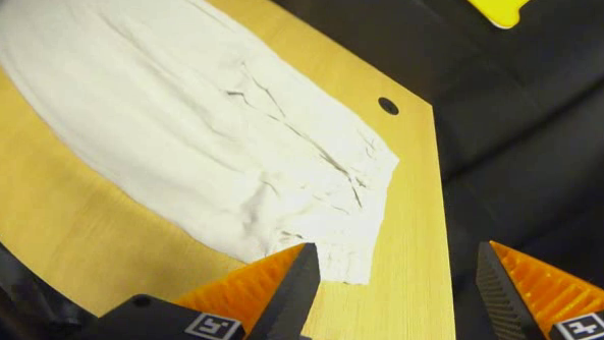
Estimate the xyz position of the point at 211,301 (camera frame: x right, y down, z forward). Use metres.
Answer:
(-0.036, 0.055, 0.107)

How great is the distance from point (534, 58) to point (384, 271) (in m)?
0.647

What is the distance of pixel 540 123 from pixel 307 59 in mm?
646

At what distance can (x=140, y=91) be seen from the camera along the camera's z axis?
36.2 centimetres

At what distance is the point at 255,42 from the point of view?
55.3 centimetres

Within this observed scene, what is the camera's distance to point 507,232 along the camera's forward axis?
31.35 inches

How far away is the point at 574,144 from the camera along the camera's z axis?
2.007 feet

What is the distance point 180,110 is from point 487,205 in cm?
83.6

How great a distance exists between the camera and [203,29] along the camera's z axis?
0.510m

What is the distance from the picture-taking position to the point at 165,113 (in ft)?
1.194

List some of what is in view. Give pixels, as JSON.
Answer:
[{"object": "table", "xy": [45, 210]}]

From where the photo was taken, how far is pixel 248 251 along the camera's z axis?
1.035 feet

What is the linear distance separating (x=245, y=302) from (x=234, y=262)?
0.685 ft

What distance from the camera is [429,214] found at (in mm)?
507

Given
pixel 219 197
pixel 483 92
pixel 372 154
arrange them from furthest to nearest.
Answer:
pixel 483 92 > pixel 372 154 > pixel 219 197

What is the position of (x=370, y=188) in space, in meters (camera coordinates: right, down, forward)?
(0.098, 0.032, 0.470)

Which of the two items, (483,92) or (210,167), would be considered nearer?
(210,167)

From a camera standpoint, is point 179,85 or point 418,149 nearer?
point 179,85
